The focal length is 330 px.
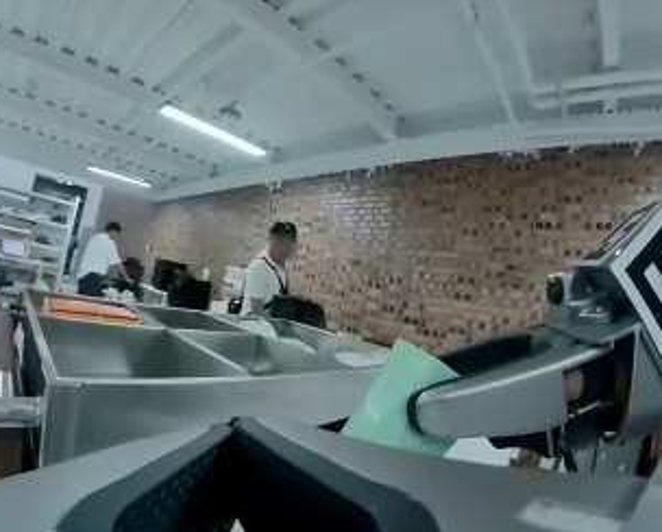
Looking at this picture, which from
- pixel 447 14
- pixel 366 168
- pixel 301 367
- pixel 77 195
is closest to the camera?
pixel 301 367

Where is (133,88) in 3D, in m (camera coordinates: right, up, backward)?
(-1.767, 1.715, -2.453)

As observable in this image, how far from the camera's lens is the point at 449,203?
103.44 inches

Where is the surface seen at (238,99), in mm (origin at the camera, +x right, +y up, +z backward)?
(-762, 1511, -2665)

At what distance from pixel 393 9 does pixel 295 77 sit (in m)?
0.961

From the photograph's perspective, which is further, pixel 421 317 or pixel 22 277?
pixel 22 277

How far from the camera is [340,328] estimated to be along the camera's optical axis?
9.836 ft

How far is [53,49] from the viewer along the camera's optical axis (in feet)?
5.921

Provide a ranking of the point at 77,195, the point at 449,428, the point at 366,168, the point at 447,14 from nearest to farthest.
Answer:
the point at 449,428 → the point at 447,14 → the point at 366,168 → the point at 77,195

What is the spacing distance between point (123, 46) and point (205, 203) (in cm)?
263.8

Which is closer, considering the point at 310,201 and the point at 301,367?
the point at 301,367

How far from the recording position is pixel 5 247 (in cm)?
288.7

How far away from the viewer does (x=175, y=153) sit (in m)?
3.871

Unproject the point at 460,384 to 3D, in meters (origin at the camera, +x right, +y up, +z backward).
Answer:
(0.066, -0.058, -0.165)

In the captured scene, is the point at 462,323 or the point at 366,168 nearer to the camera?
the point at 462,323

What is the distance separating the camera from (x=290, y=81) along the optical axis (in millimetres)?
2461

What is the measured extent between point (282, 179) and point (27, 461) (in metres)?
3.645

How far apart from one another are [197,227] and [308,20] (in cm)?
327.6

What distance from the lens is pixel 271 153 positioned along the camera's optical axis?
365.0 cm

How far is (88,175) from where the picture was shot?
3765mm

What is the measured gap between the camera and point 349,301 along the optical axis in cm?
300.0

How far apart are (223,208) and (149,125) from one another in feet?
4.812

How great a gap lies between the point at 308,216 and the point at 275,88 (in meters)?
1.325
